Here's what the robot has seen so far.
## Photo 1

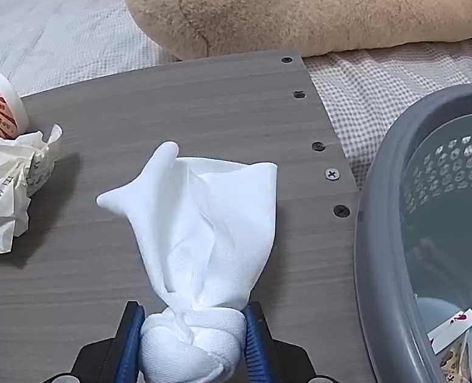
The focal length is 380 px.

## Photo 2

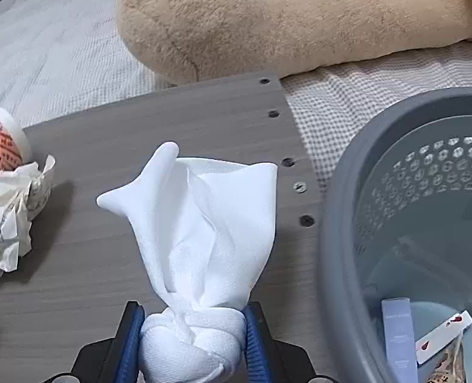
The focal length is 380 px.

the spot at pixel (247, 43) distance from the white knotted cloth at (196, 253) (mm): 324
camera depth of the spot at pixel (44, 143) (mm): 286
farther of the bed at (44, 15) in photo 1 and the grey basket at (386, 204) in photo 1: bed
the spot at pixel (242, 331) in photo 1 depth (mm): 107
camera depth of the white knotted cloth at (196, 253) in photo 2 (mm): 121
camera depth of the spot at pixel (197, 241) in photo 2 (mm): 124
